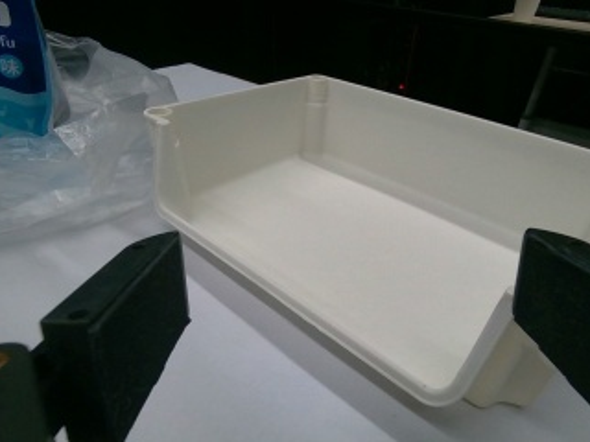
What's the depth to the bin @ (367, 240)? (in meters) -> 0.304
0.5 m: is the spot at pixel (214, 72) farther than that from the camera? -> yes
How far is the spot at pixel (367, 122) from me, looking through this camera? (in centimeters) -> 37.4
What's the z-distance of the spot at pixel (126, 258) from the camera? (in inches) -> 3.2
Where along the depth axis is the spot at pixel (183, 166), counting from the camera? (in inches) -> 11.8
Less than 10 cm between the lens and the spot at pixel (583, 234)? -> no
